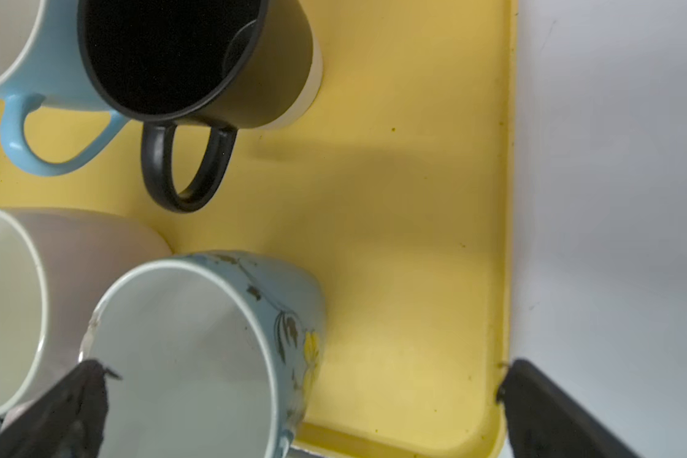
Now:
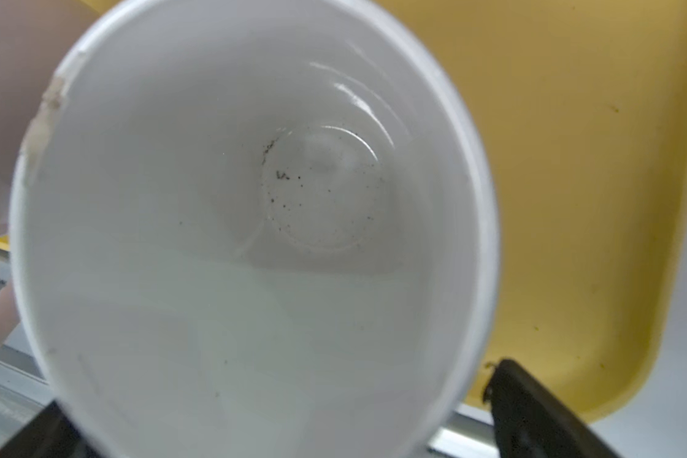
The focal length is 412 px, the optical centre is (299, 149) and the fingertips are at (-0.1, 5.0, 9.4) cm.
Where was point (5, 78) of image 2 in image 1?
[78, 283]
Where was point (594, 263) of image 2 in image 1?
[466, 358]
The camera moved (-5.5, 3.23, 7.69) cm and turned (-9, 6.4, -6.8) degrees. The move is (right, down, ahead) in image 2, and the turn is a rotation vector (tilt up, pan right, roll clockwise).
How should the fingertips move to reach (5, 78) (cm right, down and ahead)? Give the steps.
Same point in image 1: (78, 283)
Lens distortion: small, but non-square pixels can throw off triangulation
Estimated depth ~ 9.2 cm
Right of the camera = (x - centre x) * depth / focal length = (5 - 299) * 9.2 / 412 = -6.6 cm
Down from the camera = (y - centre y) * depth / focal length = (78 - 149) * 9.2 / 412 = -1.6 cm
From the fingertips = (right, down, depth) - fingertips = (-6.6, -1.6, 9.2) - (-0.1, 5.0, 9.4) = (-6.5, -6.6, -0.2) cm
Between the fingers? no
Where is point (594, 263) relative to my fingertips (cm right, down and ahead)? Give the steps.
Same point in image 1: (466, 358)
Lens distortion: small
Without the rotation = (466, 358) rotated by (9, -6.4, 6.8) degrees = (386, 290)
Disparity in x = 386 - 594 = -208 px
Pixels from centre = 386 - 299 = 87 px
Depth = (focal length * move right - pixels from centre * move ahead) / disparity = (412 * (-5.5) - 87 * 7.69) / (-208) = (-2266 - 669.03) / (-208) = -2935.03 / (-208) = 14.1 cm
Right of the camera ~ 10.1 cm
Down from the camera ~ 3.7 cm
From the fingertips = (right, down, depth) - fingertips = (10.1, 3.7, 14.1) - (-0.1, 5.0, 9.4) = (10.2, -1.3, 4.7) cm
Between the fingers? no
